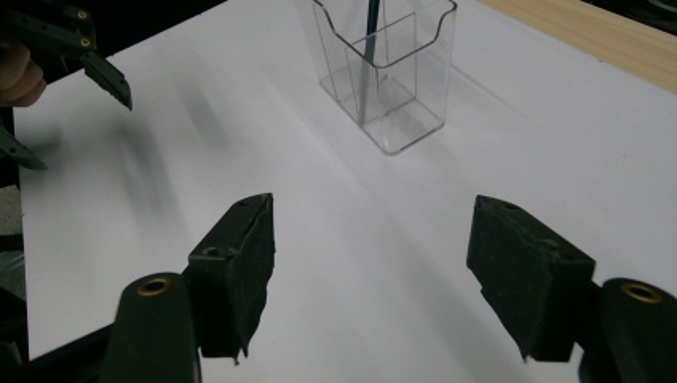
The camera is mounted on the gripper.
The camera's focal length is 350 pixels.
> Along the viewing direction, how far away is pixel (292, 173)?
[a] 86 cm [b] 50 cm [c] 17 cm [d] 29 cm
d
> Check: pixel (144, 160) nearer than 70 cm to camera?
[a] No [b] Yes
b
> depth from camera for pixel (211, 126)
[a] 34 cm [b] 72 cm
a
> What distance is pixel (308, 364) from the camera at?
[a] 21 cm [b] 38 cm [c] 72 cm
a
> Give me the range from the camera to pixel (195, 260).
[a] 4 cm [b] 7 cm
b
